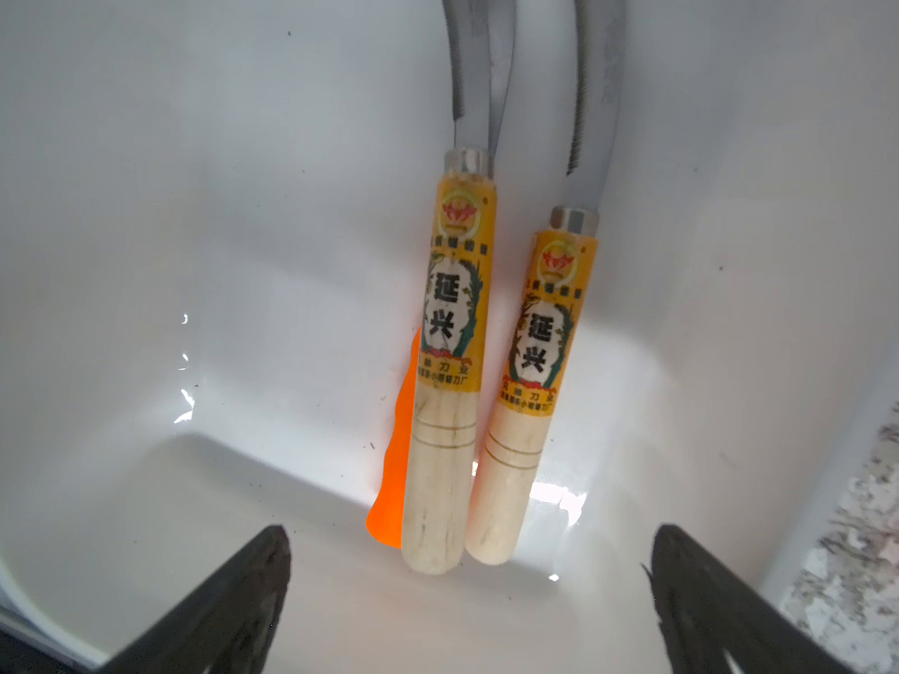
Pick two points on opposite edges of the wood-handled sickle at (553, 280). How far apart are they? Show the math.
True size ≈ 2.3 cm
Edge pixels: (525, 275), (587, 288)
Size in pixels = √((587 - 525)² + (288 - 275)²) = 63 px
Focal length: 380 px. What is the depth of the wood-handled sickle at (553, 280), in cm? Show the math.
Depth = focal length × true size / size in pixels = 380 × 2.3 / 63 = 13.9 cm
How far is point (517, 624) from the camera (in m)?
0.17
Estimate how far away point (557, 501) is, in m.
0.17
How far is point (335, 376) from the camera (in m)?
0.17
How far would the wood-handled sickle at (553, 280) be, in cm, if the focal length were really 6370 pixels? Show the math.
Depth = focal length × true size / size in pixels = 6370 × 2.3 / 63 = 232.6 cm
